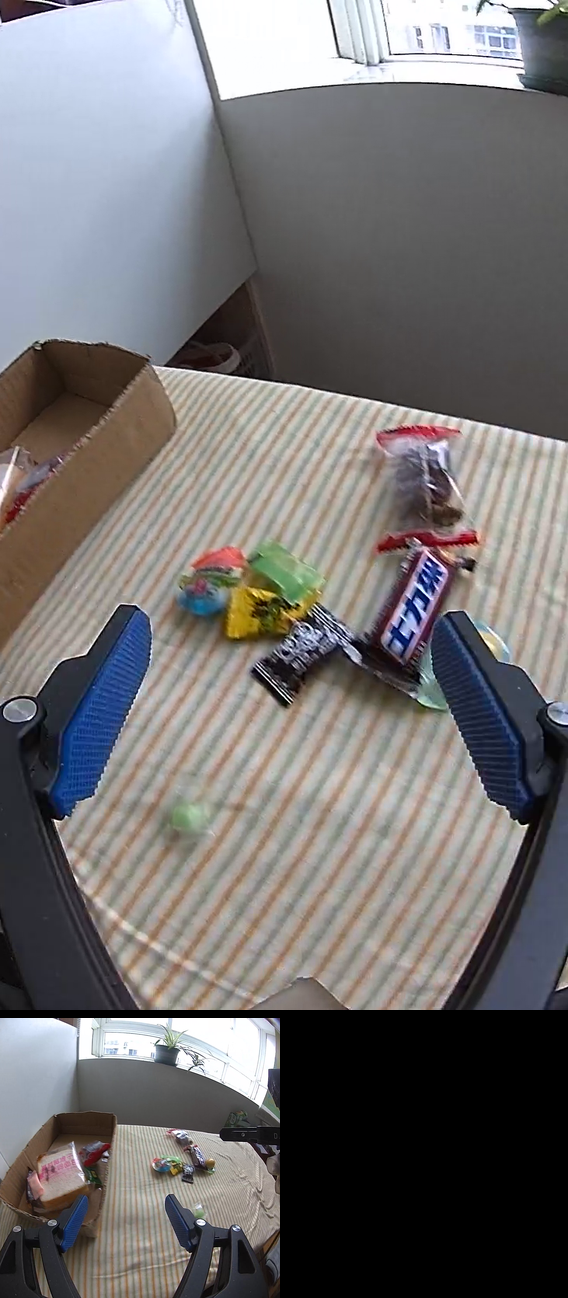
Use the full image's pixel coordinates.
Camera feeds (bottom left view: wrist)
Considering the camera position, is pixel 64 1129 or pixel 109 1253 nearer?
pixel 109 1253

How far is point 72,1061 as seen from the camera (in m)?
0.452

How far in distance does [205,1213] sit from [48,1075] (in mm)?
568

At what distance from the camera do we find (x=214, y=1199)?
241 mm

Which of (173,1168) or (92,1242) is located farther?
(173,1168)

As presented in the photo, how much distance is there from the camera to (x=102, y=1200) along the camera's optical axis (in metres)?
0.144

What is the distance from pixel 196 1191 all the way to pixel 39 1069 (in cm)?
51.9

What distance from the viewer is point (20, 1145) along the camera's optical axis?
0.712 ft

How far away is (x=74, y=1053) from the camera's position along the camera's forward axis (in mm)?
450

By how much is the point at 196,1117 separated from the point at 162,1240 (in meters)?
0.888

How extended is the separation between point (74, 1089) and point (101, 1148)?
22.10 inches

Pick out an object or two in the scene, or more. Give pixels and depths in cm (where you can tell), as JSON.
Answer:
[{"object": "potted plant", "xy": [167, 1053], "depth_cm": 56.2}, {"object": "white wall panel", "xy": [11, 1093]}, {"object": "wrapped bread slice", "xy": [60, 1173], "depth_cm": 18.1}, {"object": "cardboard box", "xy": [110, 1138]}]

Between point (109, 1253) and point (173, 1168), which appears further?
point (173, 1168)

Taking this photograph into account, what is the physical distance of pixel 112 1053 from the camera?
41.90 inches

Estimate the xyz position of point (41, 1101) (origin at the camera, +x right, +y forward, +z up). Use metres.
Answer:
(-0.291, 0.289, 0.176)

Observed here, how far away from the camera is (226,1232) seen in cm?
6.2

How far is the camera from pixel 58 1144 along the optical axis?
0.922 ft

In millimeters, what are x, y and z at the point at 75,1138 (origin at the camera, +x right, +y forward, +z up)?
(-163, 307, 51)
